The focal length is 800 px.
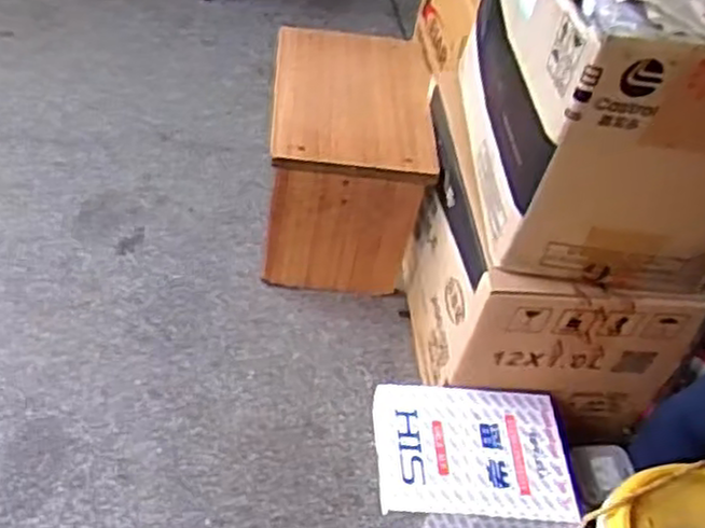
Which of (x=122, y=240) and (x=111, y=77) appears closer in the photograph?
(x=122, y=240)

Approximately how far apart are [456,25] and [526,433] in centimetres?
62.9

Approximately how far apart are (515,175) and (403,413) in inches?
10.63

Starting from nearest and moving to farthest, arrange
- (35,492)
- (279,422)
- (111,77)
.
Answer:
1. (35,492)
2. (279,422)
3. (111,77)

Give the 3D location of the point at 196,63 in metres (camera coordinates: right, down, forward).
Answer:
(-0.276, -0.349, 1.405)

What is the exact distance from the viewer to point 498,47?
34.07 inches

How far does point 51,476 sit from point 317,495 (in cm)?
29.1

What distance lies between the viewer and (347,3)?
162.9 cm

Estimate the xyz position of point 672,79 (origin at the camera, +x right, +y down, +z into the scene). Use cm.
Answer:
(24.0, -13.9, 66.6)

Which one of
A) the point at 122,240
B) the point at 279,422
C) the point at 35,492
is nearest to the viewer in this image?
the point at 35,492

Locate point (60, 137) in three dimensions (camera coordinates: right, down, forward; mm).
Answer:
(-448, -194, 1194)

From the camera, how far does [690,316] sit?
32.43 inches

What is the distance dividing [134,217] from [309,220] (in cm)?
27.7

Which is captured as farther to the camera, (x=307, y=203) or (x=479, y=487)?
(x=307, y=203)

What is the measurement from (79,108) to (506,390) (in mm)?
807

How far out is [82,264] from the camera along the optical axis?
103.5 centimetres

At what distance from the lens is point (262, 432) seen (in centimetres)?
90.7

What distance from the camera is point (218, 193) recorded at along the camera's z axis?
1.181m

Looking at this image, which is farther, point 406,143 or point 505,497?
point 406,143

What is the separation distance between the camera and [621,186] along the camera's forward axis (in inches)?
28.98

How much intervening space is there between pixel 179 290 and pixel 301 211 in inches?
7.79

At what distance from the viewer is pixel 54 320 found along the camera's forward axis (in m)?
0.964

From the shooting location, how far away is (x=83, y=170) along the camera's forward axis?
1.148 metres
